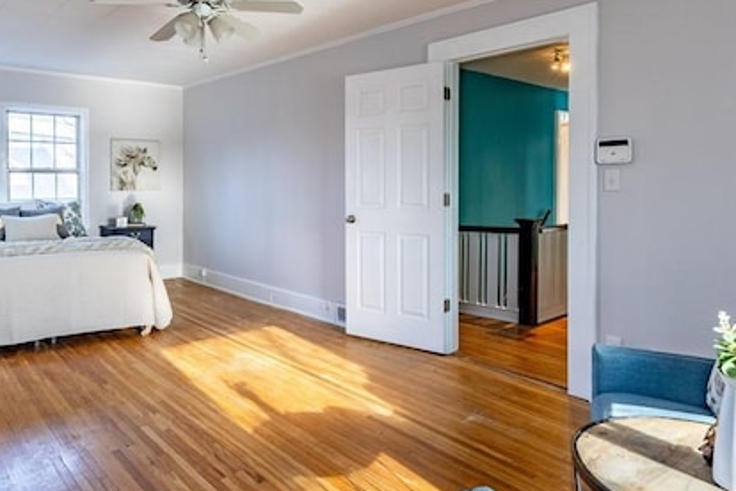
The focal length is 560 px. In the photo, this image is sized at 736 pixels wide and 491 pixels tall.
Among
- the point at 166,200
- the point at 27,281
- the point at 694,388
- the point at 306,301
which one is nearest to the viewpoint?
the point at 694,388

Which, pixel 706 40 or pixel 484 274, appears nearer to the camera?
pixel 706 40

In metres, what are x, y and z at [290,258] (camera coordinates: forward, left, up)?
(5.55, 0.79, -0.13)

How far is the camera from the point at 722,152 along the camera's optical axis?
302cm

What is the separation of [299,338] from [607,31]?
9.86 feet

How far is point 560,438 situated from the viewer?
115 inches

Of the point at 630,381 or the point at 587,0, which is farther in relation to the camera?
the point at 587,0

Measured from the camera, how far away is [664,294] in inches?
128

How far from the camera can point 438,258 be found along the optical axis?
13.7 feet

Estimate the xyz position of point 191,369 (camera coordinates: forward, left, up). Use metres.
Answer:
(3.67, 1.20, -0.83)

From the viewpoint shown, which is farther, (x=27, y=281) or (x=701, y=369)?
(x=27, y=281)

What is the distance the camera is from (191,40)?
3081mm

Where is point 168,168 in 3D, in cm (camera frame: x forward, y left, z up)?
(693, 260, 100)

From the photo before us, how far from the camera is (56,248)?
4105mm

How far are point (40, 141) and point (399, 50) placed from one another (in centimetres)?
421

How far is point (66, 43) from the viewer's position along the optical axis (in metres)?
4.59

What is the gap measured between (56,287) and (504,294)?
156 inches

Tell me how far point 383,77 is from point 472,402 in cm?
246

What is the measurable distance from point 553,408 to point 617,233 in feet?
3.42

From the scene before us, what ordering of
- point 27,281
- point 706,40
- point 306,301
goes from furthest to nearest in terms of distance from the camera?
point 306,301
point 27,281
point 706,40

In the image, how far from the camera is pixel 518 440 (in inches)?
113

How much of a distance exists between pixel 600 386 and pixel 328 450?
3.93ft

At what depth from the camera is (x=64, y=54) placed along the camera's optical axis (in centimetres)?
499
